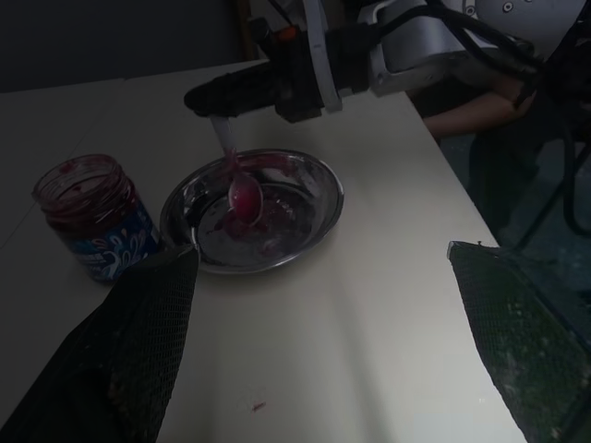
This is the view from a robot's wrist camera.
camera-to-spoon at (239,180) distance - 0.290m.
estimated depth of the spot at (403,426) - 0.178m.
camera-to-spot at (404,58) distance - 0.239m.
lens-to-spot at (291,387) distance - 0.198m.
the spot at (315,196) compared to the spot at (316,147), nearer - The spot at (315,196).
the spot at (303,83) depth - 0.254m.
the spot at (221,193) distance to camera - 0.317m.
